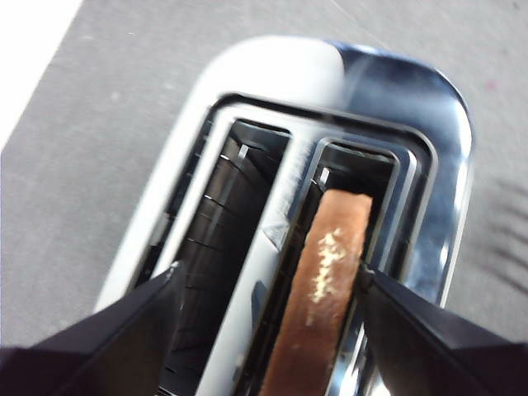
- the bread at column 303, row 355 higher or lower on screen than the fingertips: Lower
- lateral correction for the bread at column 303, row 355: Right: 1.1 cm
